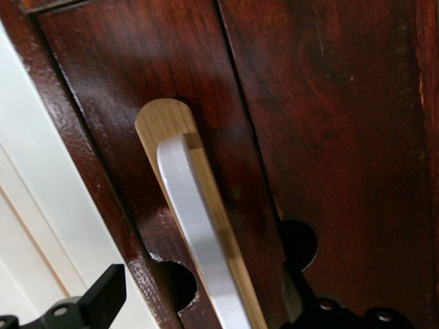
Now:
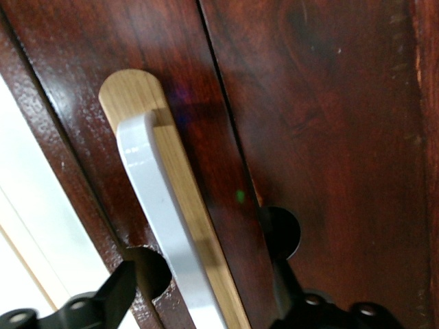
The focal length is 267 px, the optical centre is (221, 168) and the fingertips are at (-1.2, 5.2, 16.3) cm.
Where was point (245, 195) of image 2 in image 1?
[266, 208]
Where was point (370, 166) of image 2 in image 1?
[380, 181]
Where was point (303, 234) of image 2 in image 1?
[320, 245]
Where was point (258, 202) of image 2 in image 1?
[279, 216]
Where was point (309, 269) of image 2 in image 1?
[325, 277]
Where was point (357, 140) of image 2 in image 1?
[368, 158]
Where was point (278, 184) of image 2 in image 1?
[297, 199]
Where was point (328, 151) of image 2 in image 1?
[342, 168]
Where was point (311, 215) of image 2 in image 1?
[327, 227]
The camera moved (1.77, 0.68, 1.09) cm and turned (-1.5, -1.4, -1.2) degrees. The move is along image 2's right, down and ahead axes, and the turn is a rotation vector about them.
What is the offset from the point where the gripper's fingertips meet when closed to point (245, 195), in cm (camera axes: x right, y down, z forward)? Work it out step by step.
In image 1: (266, 208)
Lens distortion: small
Corrected for the turn = (266, 208) rotated by (1.5, 1.4, 1.2) degrees = (272, 202)
Disparity in x = 272 − 245 = 27 px
Pixels from centre = 272 − 221 = 51 px
Depth = (focal length × move right − pixels from centre × move ahead) / disparity = (267 × 1.77 − 51 × 1.09) / 27 = (472.59 − 55.59) / 27 = 417 / 27 = 15.4 cm
Right of the camera = (x − centre x) × depth / focal length = (245 − 221) × 15.4 / 267 = 1.4 cm
Down from the camera = (y − centre y) × depth / focal length = (195 − 168) × 15.4 / 267 = 1.6 cm
From the fingertips = (right, down, depth) − fingertips = (1.4, 1.6, 15.4) − (-1.2, 5.2, 16.3) = (2.6, -3.6, -0.9) cm
Between the fingers? no
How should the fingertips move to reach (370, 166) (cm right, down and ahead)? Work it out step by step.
In image 1: (380, 181)
Lens distortion: small
Corrected for the turn = (380, 181) rotated by (1.5, 1.4, 1.2) degrees = (389, 178)
Disparity in x = 389 − 370 = 19 px
Pixels from centre = 389 − 221 = 168 px
Depth = (focal length × move right − pixels from centre × move ahead) / disparity = (267 × 1.77 − 168 × 1.09) / 19 = (472.59 − 183.12) / 19 = 289.47 / 19 = 15.2 cm
Right of the camera = (x − centre x) × depth / focal length = (370 − 221) × 15.2 / 267 = 8.5 cm
Down from the camera = (y − centre y) × depth / focal length = (166 − 168) × 15.2 / 267 = -0.1 cm
From the fingertips = (right, down, depth) − fingertips = (8.5, -0.1, 15.2) − (-1.2, 5.2, 16.3) = (9.7, -5.3, -1.1) cm
Between the fingers? no
